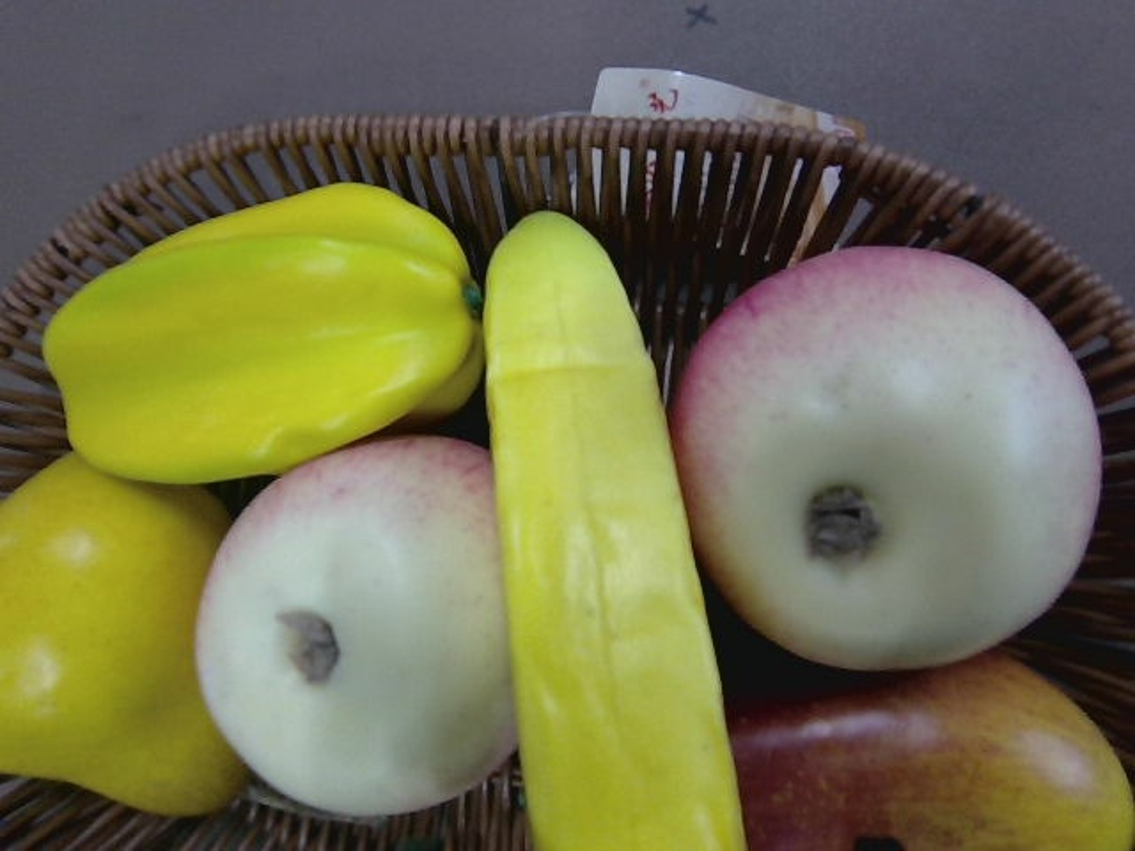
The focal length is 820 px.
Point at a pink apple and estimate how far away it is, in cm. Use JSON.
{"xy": [884, 424], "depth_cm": 13.5}
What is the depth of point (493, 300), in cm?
16.9
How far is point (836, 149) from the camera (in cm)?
17.6
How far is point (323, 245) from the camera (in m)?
0.168
